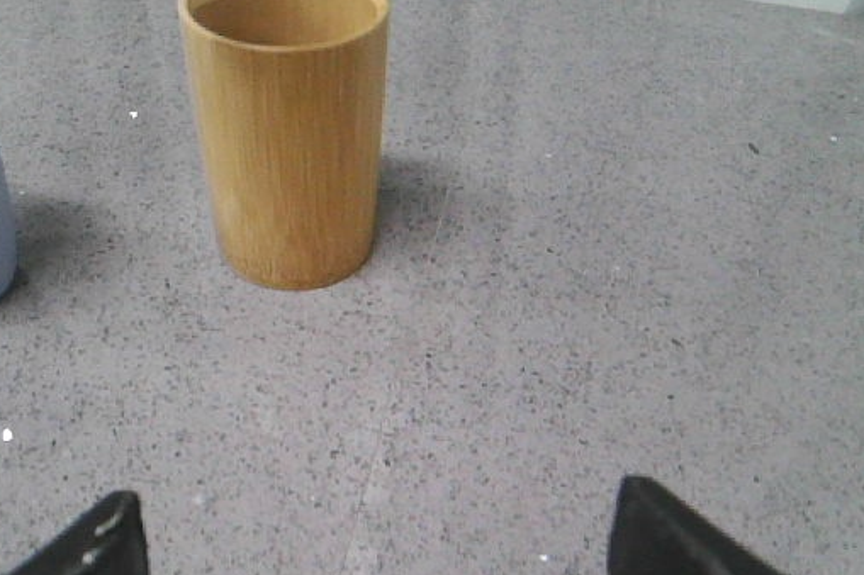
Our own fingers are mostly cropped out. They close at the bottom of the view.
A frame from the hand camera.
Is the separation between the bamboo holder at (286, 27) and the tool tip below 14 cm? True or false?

false

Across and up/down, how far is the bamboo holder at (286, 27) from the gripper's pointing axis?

left: 4.5 cm, then up: 6.1 cm

